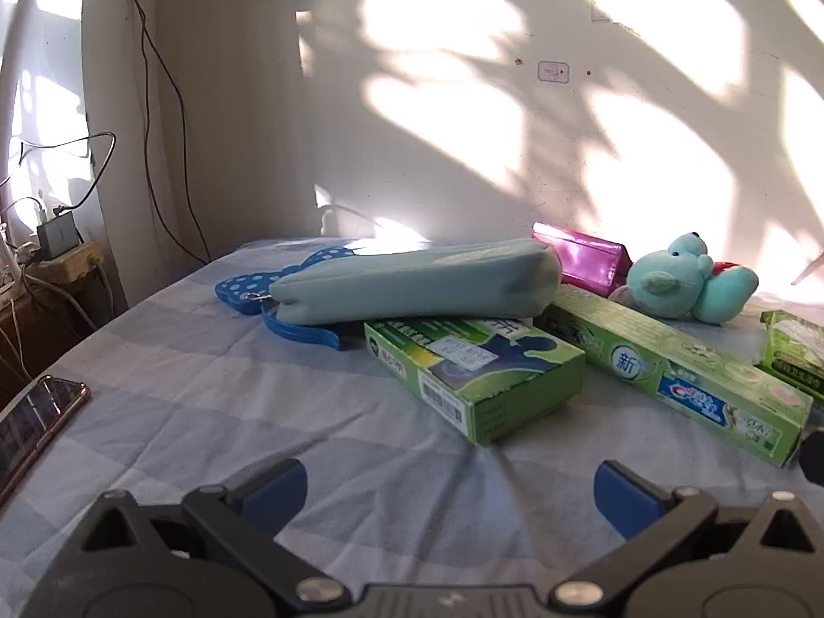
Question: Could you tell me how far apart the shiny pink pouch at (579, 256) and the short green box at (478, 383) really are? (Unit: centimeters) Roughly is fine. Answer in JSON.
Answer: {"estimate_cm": 23}

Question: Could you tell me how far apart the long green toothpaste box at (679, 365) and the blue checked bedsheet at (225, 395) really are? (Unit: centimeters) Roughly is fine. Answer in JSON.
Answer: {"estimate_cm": 29}

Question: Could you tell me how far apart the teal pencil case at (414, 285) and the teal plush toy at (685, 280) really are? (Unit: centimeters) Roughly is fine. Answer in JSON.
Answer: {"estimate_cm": 21}

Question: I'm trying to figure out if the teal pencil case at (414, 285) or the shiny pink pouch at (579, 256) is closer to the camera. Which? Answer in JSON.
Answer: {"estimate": "teal pencil case"}

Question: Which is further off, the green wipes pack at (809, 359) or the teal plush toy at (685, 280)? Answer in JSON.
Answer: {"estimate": "teal plush toy"}

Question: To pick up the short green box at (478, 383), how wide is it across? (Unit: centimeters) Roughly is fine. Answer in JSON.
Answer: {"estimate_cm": 11}

